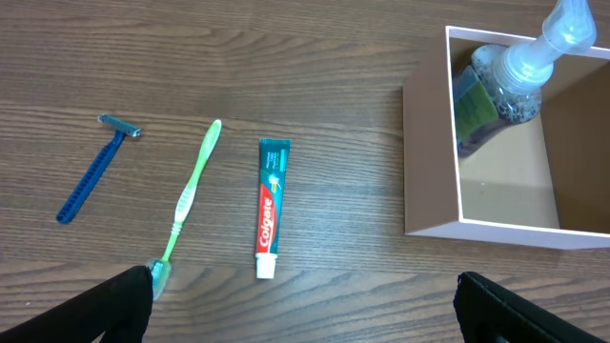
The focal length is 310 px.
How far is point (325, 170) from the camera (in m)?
0.34
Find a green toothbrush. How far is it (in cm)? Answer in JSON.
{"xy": [159, 266], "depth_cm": 29.1}
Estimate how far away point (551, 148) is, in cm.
37.2
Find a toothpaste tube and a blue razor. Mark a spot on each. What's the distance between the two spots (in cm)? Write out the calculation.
Toothpaste tube: pixel (274, 147), depth ≈ 33.5 cm
Blue razor: pixel (126, 130), depth ≈ 32.1 cm
Gap across the image ≈ 15.4 cm
Depth gap = 33.5 - 32.1 = 1.4 cm
Distance = √(gap across the image² + depth gap²) = √(15.4² + 1.4²) = 15.5 cm
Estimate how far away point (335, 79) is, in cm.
38.0
